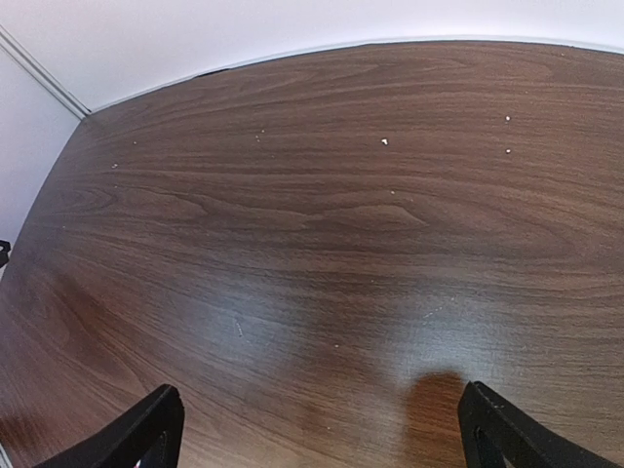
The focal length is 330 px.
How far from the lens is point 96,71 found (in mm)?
544

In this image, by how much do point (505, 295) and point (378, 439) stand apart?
0.400ft

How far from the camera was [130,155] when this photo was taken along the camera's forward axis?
1.445 feet

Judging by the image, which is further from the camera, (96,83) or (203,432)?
(96,83)

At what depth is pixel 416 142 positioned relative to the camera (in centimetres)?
26.5

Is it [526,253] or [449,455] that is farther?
[526,253]

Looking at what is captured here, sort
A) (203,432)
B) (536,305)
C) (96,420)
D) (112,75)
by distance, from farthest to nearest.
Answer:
(112,75) → (96,420) → (203,432) → (536,305)

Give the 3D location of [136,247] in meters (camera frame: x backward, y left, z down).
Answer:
(-0.335, 0.202, 0.017)

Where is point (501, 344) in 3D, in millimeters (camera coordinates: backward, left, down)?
(-176, -115, 70)

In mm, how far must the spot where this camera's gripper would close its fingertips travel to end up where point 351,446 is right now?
122

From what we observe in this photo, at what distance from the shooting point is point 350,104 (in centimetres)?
31.4

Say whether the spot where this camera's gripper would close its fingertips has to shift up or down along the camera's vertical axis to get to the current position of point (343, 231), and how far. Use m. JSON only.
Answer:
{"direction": "up", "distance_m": 0.055}

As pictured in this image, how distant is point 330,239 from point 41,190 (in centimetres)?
73.3

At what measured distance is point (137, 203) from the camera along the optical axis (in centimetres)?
37.2

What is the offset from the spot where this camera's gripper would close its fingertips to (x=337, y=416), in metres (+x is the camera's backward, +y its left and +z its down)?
(-0.100, -0.012, 0.065)

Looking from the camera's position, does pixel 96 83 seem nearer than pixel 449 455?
No

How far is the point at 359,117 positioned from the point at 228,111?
7.00 inches

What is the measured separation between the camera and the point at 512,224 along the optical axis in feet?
0.675

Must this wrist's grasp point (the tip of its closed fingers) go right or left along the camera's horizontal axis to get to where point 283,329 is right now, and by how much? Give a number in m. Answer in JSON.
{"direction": "left", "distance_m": 0.026}

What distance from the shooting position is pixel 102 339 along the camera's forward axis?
29.5 centimetres

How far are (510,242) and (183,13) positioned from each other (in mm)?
510

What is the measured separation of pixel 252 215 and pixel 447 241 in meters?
0.167

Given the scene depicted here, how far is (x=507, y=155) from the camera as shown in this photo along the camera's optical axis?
0.754 feet

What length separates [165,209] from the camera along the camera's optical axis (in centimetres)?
34.4

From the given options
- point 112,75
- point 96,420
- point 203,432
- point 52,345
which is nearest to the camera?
point 203,432

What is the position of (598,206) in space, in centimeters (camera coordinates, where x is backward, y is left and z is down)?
(-18.4, -21.0, -1.9)

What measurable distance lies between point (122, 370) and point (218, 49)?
18.06 inches
